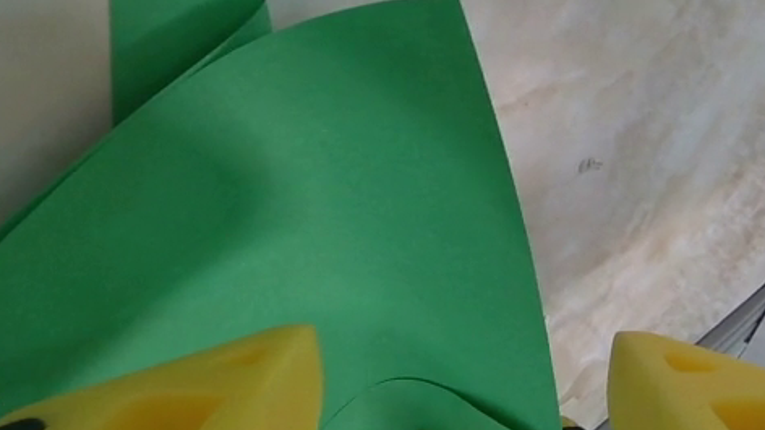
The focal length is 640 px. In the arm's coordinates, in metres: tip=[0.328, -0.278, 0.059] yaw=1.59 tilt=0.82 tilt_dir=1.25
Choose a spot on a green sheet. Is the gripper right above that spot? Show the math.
Green sheet: pixel (318, 177)
Where the gripper would land: (334, 236)
Offset right in the picture ≈ 0.000 m
Offset up in the picture ≈ 0.013 m
Picture right, in the arm's axes = (cos(yaw), sin(yaw)) = (cos(1.59), sin(1.59)) = (-0.019, 1.000)
Picture up, in the arm's axes = (-sin(yaw), cos(yaw)) = (-1.000, -0.019)
Move = offset right · picture right + offset up · picture up = 0.000 · (-0.019, 1.000) + 0.013 · (-1.000, -0.019) = (-0.013, 0.000) m
Goal = tip + move = (0.328, -0.278) + (-0.013, 0.000) = (0.315, -0.278) m
Distance to move = √((-0.013)² + 0.000²) = 0.013 m
Lined up (within 0.02 m)? 0.013 < 0.02, so yes
